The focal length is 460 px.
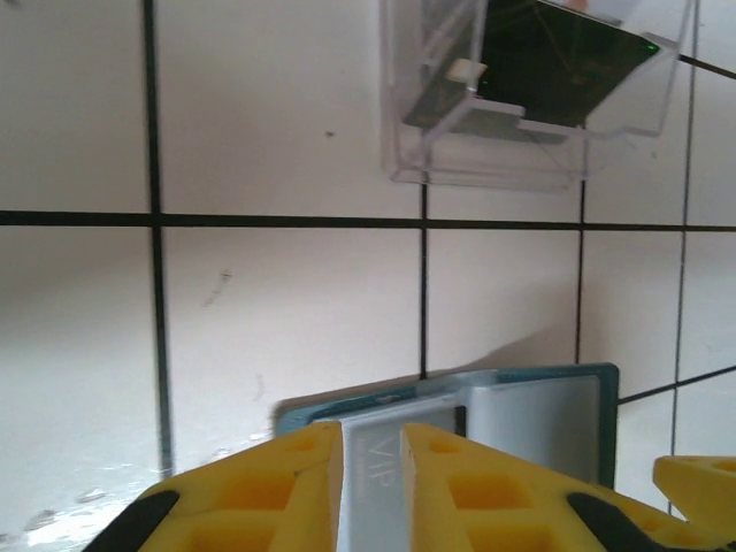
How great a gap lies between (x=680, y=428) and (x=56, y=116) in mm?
368

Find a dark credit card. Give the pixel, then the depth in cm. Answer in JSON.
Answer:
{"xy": [553, 69], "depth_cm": 16.4}

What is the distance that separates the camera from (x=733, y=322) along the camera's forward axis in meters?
0.32

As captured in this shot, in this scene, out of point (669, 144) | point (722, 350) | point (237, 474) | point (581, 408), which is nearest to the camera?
point (237, 474)

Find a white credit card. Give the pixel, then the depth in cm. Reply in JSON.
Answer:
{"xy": [373, 490], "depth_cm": 17.3}

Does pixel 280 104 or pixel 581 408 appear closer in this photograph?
pixel 280 104

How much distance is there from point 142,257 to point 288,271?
4.6 cm

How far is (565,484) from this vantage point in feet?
0.21

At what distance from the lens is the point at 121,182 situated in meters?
0.13

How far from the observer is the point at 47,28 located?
4.77 inches

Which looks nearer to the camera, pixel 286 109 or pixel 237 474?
pixel 237 474

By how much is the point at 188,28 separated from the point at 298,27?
0.120 ft

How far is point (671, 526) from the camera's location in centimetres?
15.6

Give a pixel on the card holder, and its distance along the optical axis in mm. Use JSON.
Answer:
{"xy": [542, 415], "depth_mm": 200}

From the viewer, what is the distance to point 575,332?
23.6 centimetres

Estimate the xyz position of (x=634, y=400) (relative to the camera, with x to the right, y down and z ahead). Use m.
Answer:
(0.159, 0.073, 0.268)

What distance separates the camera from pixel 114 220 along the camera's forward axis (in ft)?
0.43

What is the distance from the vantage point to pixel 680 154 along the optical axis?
0.896 feet

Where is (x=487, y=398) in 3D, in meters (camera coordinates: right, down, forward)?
(0.051, 0.051, 0.193)

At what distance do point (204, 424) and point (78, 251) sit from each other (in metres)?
0.07
